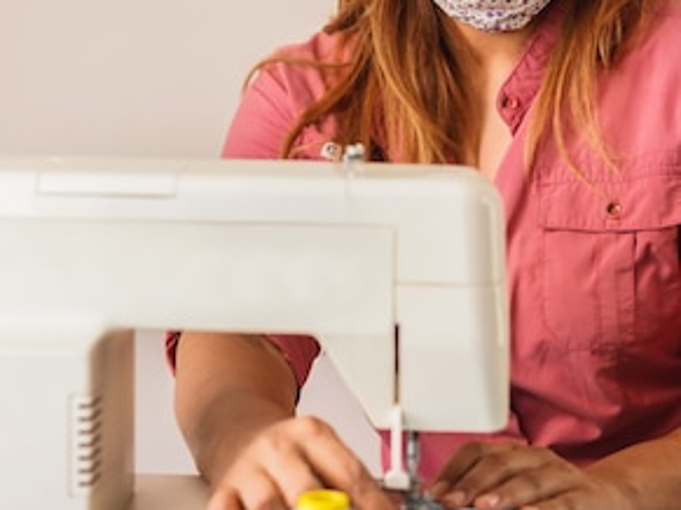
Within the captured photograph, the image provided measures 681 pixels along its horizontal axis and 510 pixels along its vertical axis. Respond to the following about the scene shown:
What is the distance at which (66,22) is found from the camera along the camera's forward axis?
2.84m

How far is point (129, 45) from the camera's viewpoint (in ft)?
9.32

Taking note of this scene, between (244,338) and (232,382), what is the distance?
4.5 inches

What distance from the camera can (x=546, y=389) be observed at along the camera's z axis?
2078 mm

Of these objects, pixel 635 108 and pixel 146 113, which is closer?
pixel 635 108

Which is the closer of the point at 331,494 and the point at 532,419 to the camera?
the point at 331,494

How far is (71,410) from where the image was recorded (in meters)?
1.41

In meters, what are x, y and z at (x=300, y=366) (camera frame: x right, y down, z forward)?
(-0.05, 0.13, 2.14)

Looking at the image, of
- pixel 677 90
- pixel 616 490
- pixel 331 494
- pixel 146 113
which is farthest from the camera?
pixel 146 113

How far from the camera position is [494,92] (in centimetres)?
214

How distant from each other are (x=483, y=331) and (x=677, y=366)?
2.43 feet

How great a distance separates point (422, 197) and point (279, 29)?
4.84 feet

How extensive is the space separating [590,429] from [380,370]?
0.70 m

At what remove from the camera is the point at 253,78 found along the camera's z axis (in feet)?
7.92

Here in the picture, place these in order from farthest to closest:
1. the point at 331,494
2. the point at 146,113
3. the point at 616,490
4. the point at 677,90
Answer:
the point at 146,113
the point at 677,90
the point at 616,490
the point at 331,494

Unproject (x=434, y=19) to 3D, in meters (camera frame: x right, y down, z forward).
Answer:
(0.11, -0.28, 2.16)

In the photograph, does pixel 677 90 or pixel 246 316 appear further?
pixel 677 90

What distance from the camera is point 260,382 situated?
193cm

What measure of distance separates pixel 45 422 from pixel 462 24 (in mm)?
922

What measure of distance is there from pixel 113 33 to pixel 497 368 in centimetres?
154

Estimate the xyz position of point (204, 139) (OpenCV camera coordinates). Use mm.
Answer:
(-214, -183, 2851)

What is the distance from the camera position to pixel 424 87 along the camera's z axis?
83.7 inches
